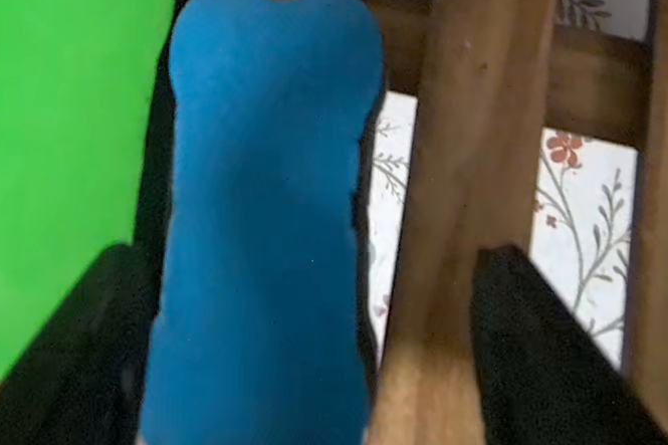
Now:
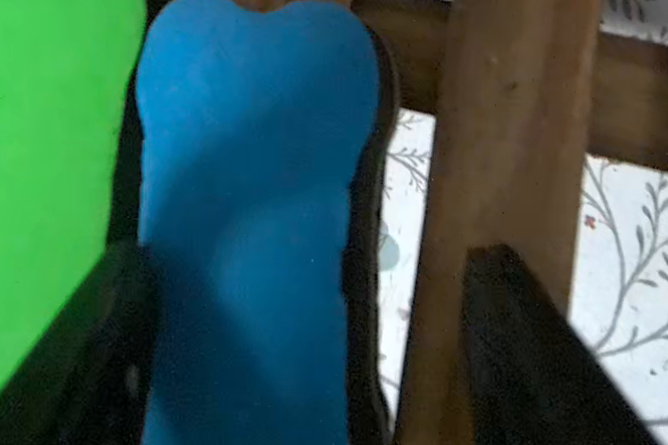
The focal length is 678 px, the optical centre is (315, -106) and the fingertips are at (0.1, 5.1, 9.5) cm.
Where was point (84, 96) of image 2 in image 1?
[122, 69]
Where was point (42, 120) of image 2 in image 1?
[83, 89]
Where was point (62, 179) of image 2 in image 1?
[102, 140]
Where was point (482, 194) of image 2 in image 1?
[458, 157]
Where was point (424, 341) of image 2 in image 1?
[409, 277]
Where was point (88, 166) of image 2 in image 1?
[125, 128]
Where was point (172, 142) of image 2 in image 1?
[201, 108]
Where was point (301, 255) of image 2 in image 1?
[315, 199]
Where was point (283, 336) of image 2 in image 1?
[301, 267]
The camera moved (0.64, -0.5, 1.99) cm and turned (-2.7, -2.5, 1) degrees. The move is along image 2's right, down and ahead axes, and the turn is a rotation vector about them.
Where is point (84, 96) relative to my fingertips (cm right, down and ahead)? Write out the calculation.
Match in image 1: (122, 69)
Lens distortion: small
With the camera's turn undone = (122, 69) rotated by (2.7, 2.5, -1) degrees = (158, 37)
Shift in x = 158 − 84 = 74 px
Pixels from centre = 158 − 315 = -157 px
Depth = (focal length × move right − pixels from centre × move ahead) / shift = (678 × 0.64 − (-157) × 1.99) / 74 = (433.92 − (-312.43)) / 74 = 746.35 / 74 = 10.1 cm
Right of the camera ≈ -3.4 cm
Down from the camera ≈ 2.8 cm
Offset = (right, down, depth) − fingertips = (-3.4, 2.8, 10.1) − (0.1, 5.1, 9.5) = (-3.5, -2.3, 0.6) cm
If I closed now, would that point be between the fingertips? maybe
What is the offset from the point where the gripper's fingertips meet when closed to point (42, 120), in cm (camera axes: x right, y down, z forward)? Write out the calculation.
Match in image 1: (83, 89)
Lens distortion: small
With the camera's turn undone = (83, 89) rotated by (2.7, 2.5, -1) degrees = (121, 56)
Shift in x = 121 − 42 = 79 px
Pixels from centre = 121 − 315 = -194 px
Depth = (focal length × move right − pixels from centre × move ahead) / shift = (678 × 0.64 − (-194) × 1.99) / 79 = (433.92 − (-386.06)) / 79 = 819.98 / 79 = 10.4 cm
Right of the camera ≈ -4.2 cm
Down from the camera ≈ 3.2 cm
Offset = (right, down, depth) − fingertips = (-4.2, 3.2, 10.4) − (0.1, 5.1, 9.5) = (-4.3, -1.9, 0.9) cm
If I closed now, would that point be between the fingertips? no
